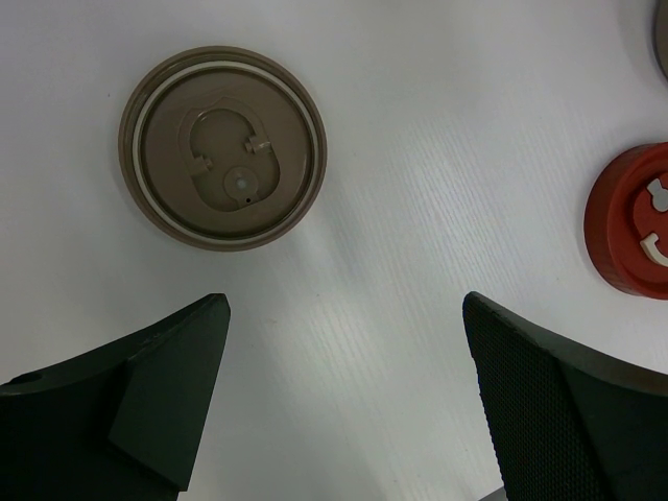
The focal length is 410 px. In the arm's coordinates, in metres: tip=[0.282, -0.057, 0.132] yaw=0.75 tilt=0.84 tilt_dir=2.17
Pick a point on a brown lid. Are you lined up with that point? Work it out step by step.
Brown lid: pixel (223, 148)
Where the gripper would land, going straight down: (314, 272)
Gap right in the picture ≈ -0.054 m
Gap up in the picture ≈ 0.077 m
Picture right, in the arm's axes = (cos(yaw), sin(yaw)) = (cos(0.75), sin(0.75)) = (0.732, 0.682)
Picture up, in the arm's axes = (-sin(yaw), cos(yaw)) = (-0.682, 0.732)
Move = gap right × picture right + gap up × picture up = -0.054 × (0.732, 0.682) + 0.077 × (-0.682, 0.732) = (-0.092, 0.020) m
Target = tip + move = (0.282, -0.057) + (-0.092, 0.020) = (0.190, -0.037) m
Distance to move = √((-0.092)² + 0.020²) = 0.094 m
Lined up (within 0.02 m)? 0.094 ≥ 0.02, so no
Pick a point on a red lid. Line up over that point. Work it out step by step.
Red lid: pixel (627, 206)
Where the gripper would land, going straight down: (314, 272)
Gap right in the picture ≈ 0.221 m
Gap up in the picture ≈ 0.043 m
Picture right, in the arm's axes = (cos(yaw), sin(yaw)) = (cos(0.75), sin(0.75)) = (0.732, 0.682)
Picture up, in the arm's axes = (-sin(yaw), cos(yaw)) = (-0.682, 0.732)
Move = gap right × picture right + gap up × picture up = 0.221 × (0.732, 0.682) + 0.043 × (-0.682, 0.732) = (0.132, 0.182) m
Target = tip + move = (0.282, -0.057) + (0.132, 0.182) = (0.414, 0.125) m
Distance to move = √(0.132² + 0.182²) = 0.225 m
Lined up before moving (within 0.02 m)? 0.225 ≥ 0.02, so no
